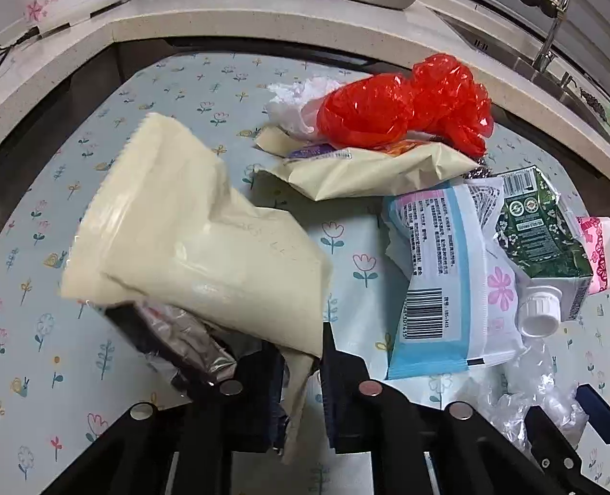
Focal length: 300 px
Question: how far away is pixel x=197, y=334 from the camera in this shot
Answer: 3.3 inches

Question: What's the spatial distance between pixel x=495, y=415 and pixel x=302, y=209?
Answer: 7.6 inches

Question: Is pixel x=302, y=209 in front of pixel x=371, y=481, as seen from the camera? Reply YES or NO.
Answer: NO

